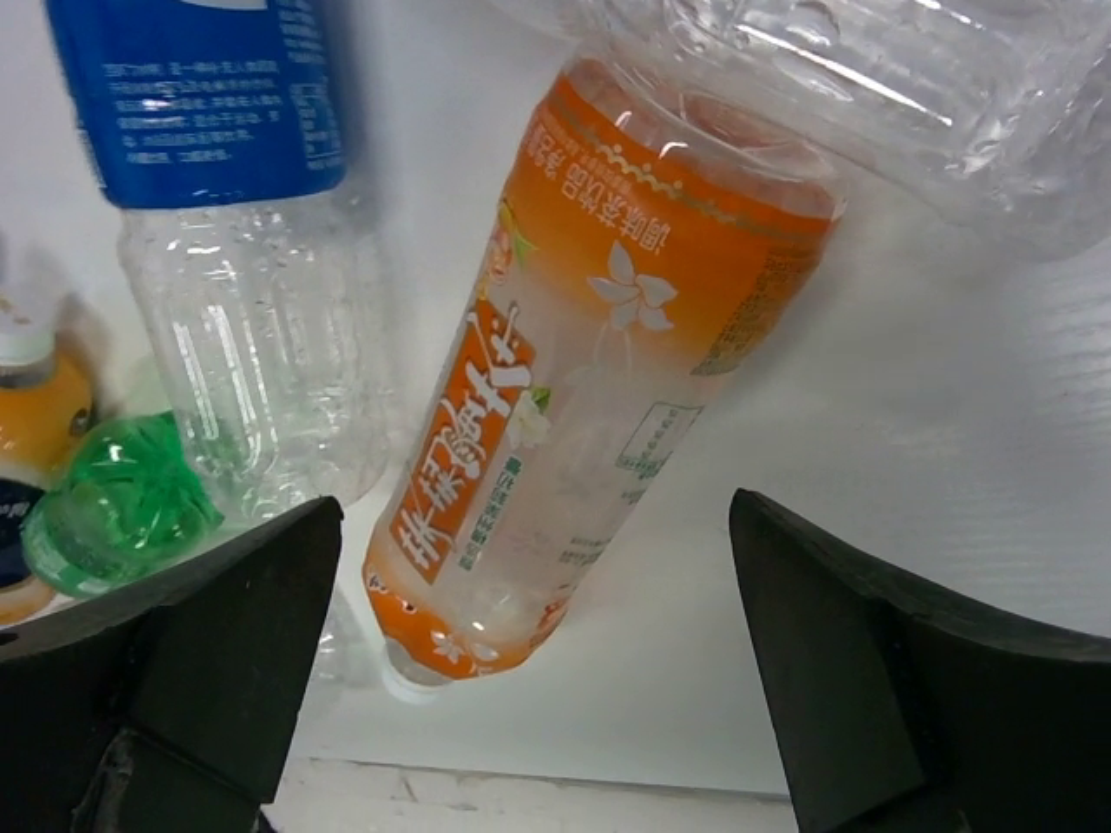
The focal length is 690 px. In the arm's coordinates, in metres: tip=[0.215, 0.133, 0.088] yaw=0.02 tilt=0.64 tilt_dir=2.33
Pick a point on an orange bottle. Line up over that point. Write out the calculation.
Orange bottle: pixel (44, 386)
Spot straight below the gripper: (555, 489)
Gap right in the image ≈ -0.258 m
Gap up in the image ≈ -0.024 m (measured parallel to the ground, though from here the point appears above the landing spot)
Image right, in the arm's axes = (cos(yaw), sin(yaw)) = (cos(0.02), sin(0.02)) = (1.000, 0.020)
Image up, in the arm's axes = (-sin(yaw), cos(yaw)) = (-0.020, 1.000)
Move = gap right × image right + gap up × image up = -0.258 × (1.000, 0.020) + (-0.024) × (-0.020, 1.000) = (-0.258, -0.029) m
Goal = tip + move = (0.215, 0.133) + (-0.258, -0.029) = (-0.043, 0.104) m
Distance to move = √((-0.258)² + (-0.029)²) = 0.260 m
Already lined up (within 0.02 m)? 0.260 ≥ 0.02, so no
